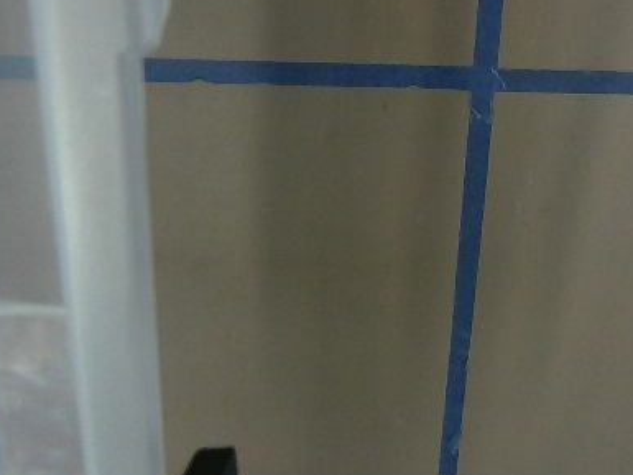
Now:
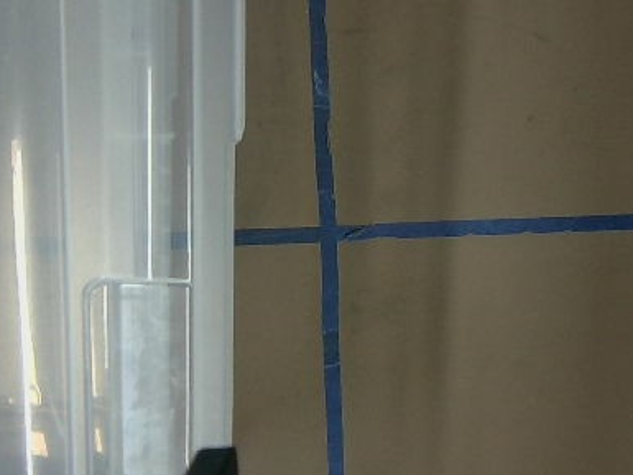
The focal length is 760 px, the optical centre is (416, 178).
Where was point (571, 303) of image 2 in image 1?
[274, 185]
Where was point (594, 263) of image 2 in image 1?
[306, 132]
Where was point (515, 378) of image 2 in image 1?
[201, 278]
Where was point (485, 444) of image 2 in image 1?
[169, 353]
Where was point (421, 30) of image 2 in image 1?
out of view
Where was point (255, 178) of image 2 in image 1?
out of view
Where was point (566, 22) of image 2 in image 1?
out of view
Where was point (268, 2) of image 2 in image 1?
out of view
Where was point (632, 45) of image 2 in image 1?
out of view
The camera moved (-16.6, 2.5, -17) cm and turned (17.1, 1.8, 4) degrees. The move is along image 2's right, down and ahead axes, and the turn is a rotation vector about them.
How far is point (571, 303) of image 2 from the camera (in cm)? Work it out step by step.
In image 1: (274, 185)
Lens distortion: small
With the camera's turn undone = (274, 185) rotated by (-17.1, -1.8, -4) degrees = (250, 432)
Shift in x = 250 - 571 = -321 px
Pixels from centre = 250 - 416 = -166 px
Depth = (focal length * move right - pixels from centre * move ahead) / shift = (760 * (-16.6) - (-166) * (-17)) / (-321) = (-12616 - 2822) / (-321) = -15438 / (-321) = 48.1 cm
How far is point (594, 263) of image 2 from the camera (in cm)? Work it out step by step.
In image 1: (306, 132)
Lens distortion: small
With the camera's turn undone = (306, 132) rotated by (-17.1, -1.8, -4) degrees = (283, 372)
Shift in x = 283 - 594 = -311 px
Pixels from centre = 283 - 416 = -133 px
Depth = (focal length * move right - pixels from centre * move ahead) / shift = (760 * (-16.6) - (-133) * (-17)) / (-311) = (-12616 - 2261) / (-311) = -14877 / (-311) = 47.8 cm
